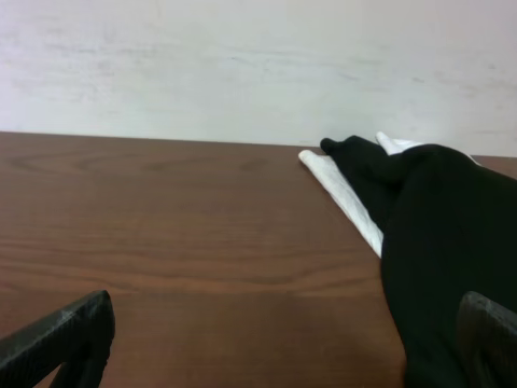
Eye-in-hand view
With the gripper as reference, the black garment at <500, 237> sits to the right.
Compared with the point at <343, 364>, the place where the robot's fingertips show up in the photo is higher.
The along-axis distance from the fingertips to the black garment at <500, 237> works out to 9.7 in.
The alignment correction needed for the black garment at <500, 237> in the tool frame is 9.1 in right and 5.0 in down.
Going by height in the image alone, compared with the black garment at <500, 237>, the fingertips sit lower.
